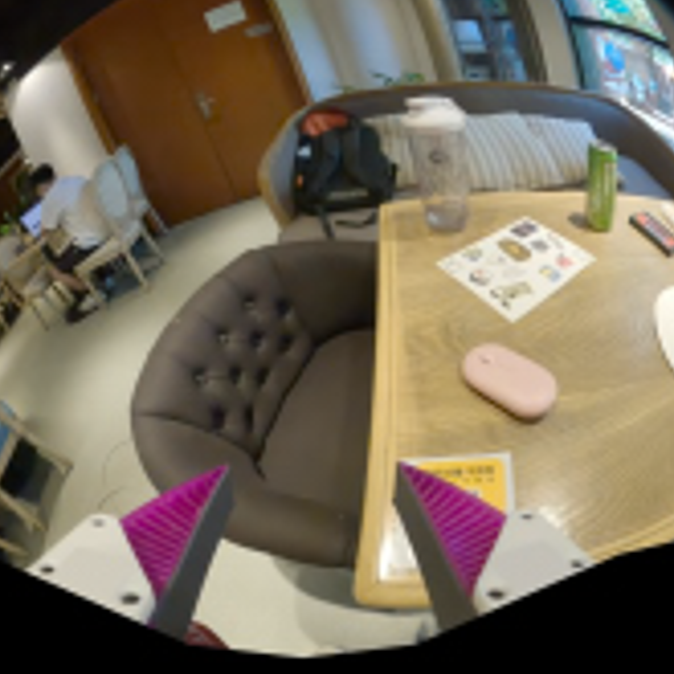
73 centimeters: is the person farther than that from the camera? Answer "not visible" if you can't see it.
Yes.

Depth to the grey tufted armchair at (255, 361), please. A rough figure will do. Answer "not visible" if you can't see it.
Around 69 centimeters.

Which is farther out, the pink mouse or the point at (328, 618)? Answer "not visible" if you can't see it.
The point at (328, 618).

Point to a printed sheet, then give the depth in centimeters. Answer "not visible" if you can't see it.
(516, 267), 45 centimeters

